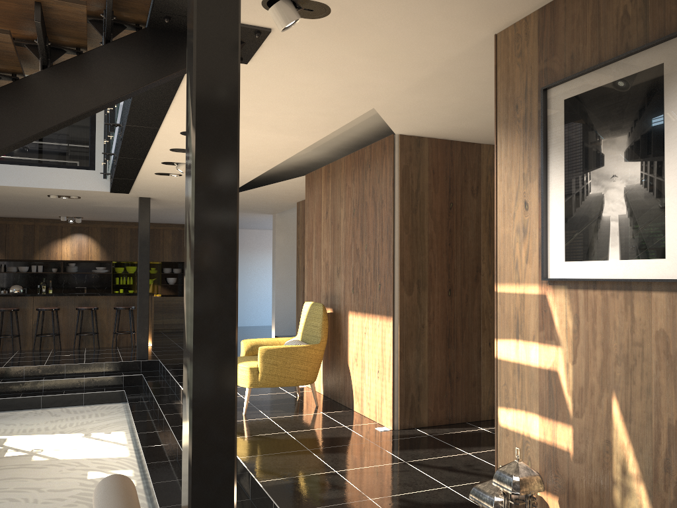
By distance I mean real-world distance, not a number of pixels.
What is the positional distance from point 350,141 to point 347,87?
302cm

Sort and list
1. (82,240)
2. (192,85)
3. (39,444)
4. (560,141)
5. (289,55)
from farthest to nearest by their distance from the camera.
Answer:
(82,240) > (39,444) > (289,55) > (560,141) > (192,85)

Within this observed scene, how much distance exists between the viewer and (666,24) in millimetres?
2212

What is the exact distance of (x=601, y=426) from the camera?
2464 mm

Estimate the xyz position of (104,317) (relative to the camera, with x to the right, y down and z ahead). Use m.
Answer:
(-4.53, 1.08, 11.36)

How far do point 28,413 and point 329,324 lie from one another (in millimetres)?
4713

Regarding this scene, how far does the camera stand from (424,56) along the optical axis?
3480 mm

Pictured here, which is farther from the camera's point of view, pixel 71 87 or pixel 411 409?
pixel 411 409

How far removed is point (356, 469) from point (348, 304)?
2.26 m

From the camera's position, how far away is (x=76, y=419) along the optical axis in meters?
7.85

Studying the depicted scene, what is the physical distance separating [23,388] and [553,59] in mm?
8646

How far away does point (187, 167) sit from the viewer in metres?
2.29

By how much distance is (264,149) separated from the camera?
6066 millimetres

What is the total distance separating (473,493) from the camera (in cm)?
281

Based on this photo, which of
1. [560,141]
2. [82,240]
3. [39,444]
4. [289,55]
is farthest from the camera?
[82,240]

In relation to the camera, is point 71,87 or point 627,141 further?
point 71,87

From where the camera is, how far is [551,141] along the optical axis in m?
2.72

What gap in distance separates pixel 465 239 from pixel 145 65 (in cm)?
350

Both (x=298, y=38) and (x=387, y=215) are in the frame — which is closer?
(x=298, y=38)

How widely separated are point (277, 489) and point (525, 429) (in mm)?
1734

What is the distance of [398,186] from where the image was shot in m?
5.38

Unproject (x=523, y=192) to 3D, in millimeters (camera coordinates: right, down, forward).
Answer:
(927, -349, 2929)

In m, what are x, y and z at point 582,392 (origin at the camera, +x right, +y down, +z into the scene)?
(1.07, 0.57, 2.56)
